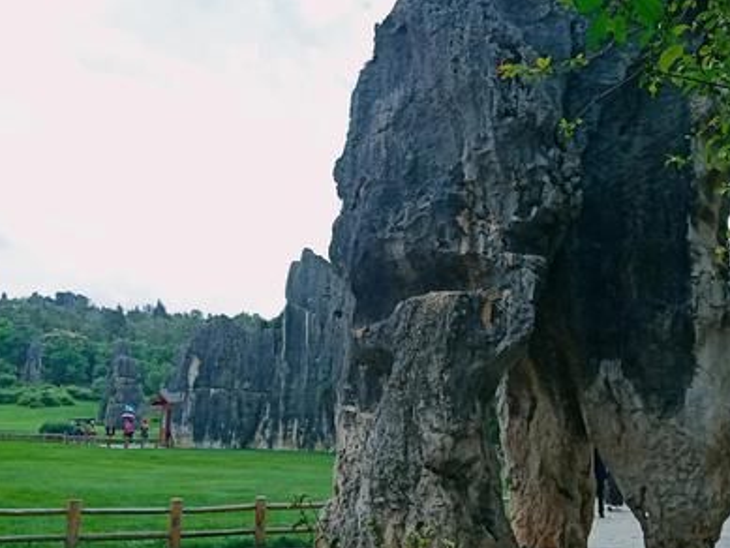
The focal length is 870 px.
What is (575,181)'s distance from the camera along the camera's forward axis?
10510 millimetres

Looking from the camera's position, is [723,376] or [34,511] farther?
[34,511]

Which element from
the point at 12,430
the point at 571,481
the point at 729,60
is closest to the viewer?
the point at 729,60

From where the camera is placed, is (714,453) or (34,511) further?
(34,511)

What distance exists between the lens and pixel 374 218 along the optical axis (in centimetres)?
1141

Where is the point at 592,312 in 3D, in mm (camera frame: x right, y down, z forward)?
(2844, 481, 10812)

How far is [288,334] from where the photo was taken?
49.9m

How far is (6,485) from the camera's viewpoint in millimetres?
20500

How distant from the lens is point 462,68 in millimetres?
10953

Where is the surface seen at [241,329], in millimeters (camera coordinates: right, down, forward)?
(-7301, 3275, 52170)

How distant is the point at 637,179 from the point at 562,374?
8.96ft

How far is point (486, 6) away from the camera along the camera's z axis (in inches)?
435

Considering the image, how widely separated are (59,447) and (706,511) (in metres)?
32.4

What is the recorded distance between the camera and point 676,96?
10.9m

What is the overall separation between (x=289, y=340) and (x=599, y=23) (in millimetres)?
47230

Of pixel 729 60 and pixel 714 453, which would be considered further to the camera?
pixel 714 453

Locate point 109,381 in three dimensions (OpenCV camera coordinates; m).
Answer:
(-16.96, 7.19, 59.12)

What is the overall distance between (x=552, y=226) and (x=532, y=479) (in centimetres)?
360

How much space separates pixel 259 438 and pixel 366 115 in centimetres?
4004

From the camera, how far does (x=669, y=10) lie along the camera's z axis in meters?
5.73

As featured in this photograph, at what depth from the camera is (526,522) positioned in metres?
11.6

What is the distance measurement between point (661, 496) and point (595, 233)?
129 inches

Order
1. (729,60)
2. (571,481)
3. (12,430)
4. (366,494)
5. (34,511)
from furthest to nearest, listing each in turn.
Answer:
(12,430) → (34,511) → (571,481) → (366,494) → (729,60)
